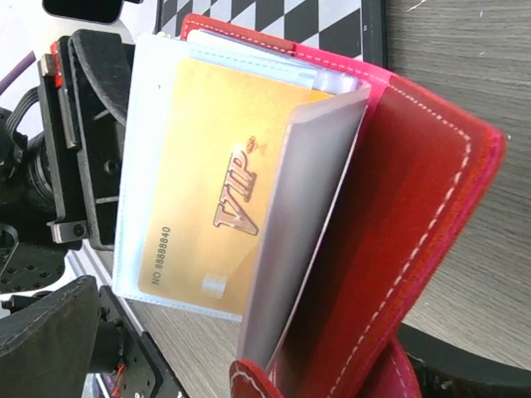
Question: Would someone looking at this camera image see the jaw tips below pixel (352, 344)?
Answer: No.

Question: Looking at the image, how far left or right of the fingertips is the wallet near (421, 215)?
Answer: 3.7 centimetres right.

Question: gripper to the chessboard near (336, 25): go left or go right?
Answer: Right.

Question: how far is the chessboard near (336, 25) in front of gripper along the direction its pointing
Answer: 23.0 centimetres.

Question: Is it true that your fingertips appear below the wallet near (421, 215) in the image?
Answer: Yes.

